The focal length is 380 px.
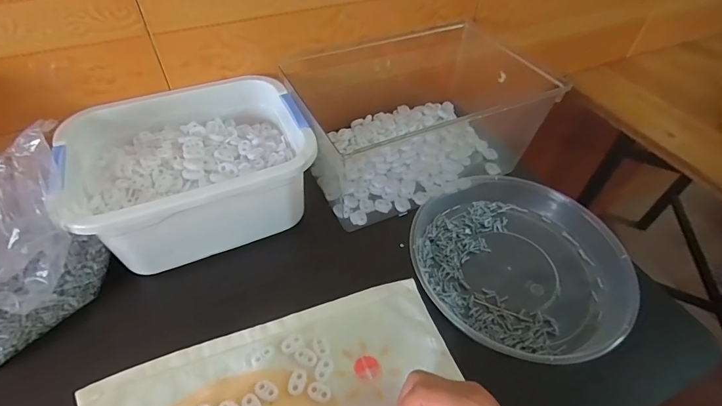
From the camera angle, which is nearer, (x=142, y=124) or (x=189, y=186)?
(x=189, y=186)

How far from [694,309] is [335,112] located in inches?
47.79

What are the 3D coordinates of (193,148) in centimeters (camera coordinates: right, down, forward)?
(-19.0, -6.2, 43.0)

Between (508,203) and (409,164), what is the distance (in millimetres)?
144

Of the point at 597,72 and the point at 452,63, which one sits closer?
the point at 452,63

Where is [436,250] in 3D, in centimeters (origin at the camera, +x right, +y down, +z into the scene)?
(9.0, 5.7, 45.9)

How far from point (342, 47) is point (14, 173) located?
0.393 metres

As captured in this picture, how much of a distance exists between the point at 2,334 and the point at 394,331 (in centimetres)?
37.2

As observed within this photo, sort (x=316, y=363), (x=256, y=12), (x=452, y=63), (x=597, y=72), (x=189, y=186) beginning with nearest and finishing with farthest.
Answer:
1. (x=316, y=363)
2. (x=189, y=186)
3. (x=256, y=12)
4. (x=452, y=63)
5. (x=597, y=72)

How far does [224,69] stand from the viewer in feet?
1.573

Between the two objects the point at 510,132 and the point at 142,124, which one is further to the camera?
the point at 510,132

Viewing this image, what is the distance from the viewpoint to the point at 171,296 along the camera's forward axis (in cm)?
47.3

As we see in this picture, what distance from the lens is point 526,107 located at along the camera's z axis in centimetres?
50.4

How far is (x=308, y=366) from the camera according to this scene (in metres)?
0.361

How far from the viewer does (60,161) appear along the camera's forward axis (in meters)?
0.378

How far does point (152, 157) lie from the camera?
0.417m

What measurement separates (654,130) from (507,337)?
1.755 ft

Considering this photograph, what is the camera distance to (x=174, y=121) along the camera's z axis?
476mm

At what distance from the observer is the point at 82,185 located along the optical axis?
394mm

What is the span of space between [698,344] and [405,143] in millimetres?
1150

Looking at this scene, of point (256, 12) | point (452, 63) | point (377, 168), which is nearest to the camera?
point (256, 12)

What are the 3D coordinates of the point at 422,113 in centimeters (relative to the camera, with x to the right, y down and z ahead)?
(9.7, -14.1, 60.6)

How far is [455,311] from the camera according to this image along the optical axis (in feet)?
1.322
